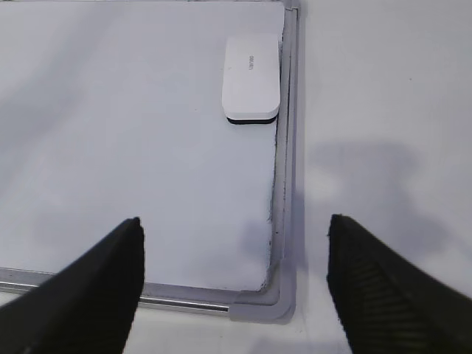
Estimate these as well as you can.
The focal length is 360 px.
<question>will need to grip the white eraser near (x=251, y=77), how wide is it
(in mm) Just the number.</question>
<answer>62</answer>
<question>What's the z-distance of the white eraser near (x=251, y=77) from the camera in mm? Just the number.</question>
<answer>405</answer>
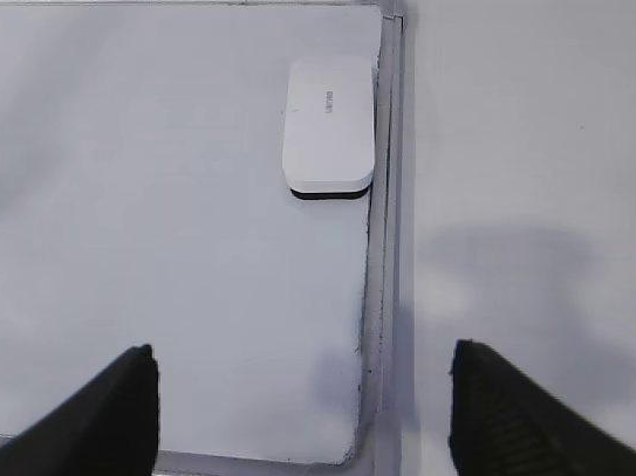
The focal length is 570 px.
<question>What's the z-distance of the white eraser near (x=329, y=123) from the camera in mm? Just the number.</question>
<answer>406</answer>
